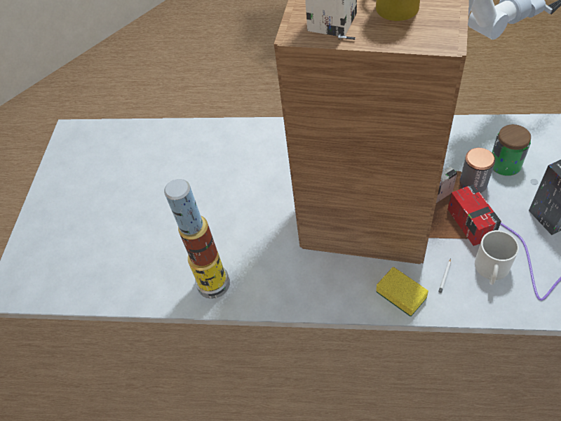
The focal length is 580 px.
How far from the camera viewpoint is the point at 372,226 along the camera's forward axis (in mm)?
1364

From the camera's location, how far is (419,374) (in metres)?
2.153

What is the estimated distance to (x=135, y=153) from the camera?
1.773 metres

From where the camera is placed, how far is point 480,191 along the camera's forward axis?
155.2cm

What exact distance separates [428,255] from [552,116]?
62.2 cm

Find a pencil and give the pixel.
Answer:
[444,276]

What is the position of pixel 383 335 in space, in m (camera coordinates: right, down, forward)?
(0.400, 0.487, 2.254)

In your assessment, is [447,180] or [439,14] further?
[447,180]

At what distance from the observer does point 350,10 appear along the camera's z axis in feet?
3.193

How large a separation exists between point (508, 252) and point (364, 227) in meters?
0.366

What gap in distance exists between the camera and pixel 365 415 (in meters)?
2.085

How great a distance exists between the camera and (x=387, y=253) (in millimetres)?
1447

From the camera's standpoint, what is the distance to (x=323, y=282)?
1453 millimetres

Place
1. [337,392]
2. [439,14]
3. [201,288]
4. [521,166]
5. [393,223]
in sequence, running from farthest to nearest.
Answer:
[337,392]
[521,166]
[201,288]
[393,223]
[439,14]

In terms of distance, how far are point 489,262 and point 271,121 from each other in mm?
787

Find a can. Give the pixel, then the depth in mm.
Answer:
(200, 245), 1274 mm

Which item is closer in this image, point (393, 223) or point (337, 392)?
point (393, 223)

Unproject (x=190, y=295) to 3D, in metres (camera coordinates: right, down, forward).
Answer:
(-0.228, 0.214, 1.468)

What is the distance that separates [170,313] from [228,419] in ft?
2.800

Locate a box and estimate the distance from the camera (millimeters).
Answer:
[472,213], 1439 millimeters
